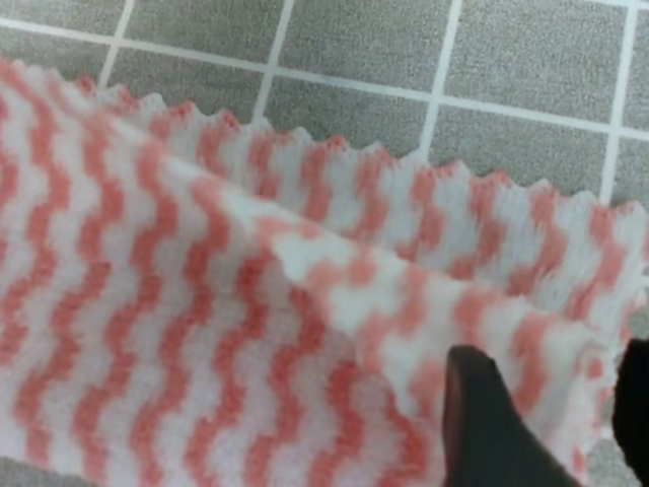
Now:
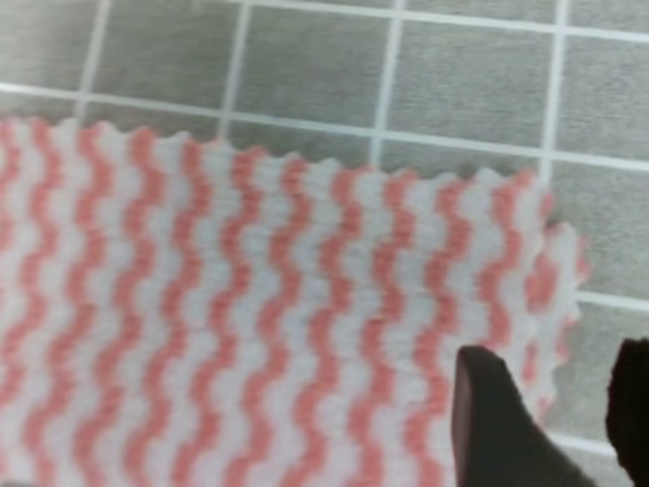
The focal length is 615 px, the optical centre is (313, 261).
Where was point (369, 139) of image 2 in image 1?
[425, 104]
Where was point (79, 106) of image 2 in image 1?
[111, 51]
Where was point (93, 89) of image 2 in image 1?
[128, 35]
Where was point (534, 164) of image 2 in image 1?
[602, 140]
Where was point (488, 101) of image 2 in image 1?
[555, 72]
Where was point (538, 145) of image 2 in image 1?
[607, 120]
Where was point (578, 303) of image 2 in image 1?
[647, 290]
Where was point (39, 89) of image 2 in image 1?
[69, 31]
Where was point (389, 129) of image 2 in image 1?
[448, 94]
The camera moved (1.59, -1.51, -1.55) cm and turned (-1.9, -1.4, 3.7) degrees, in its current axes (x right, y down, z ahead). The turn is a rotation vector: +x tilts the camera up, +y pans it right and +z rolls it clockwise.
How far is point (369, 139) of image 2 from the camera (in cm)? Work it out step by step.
In image 1: (425, 104)
Lens distortion: small
Corrected for the turn = (425, 104) rotated by (1.9, 1.4, -3.7) degrees = (431, 74)
Parallax in y = 74 - 139 = -65 px
Pixels from centre = 74 - 261 = -187 px
Depth = (focal length * move down - pixels from centre * move ahead) / parallax = (615 * (-1.51) - (-187) * (-1.55)) / (-65) = (-928.65 - 289.85) / (-65) = -1218.5 / (-65) = 18.7 cm
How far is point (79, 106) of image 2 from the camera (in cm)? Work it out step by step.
In image 1: (111, 51)
Lens distortion: small
Corrected for the turn = (111, 51) rotated by (1.9, 1.4, -3.7) degrees = (111, 43)
Parallax in y = 43 - 106 = -63 px
Pixels from centre = 43 - 261 = -218 px
Depth = (focal length * move down - pixels from centre * move ahead) / parallax = (615 * (-1.51) - (-218) * (-1.55)) / (-63) = (-928.65 - 337.9) / (-63) = -1266.55 / (-63) = 20.1 cm
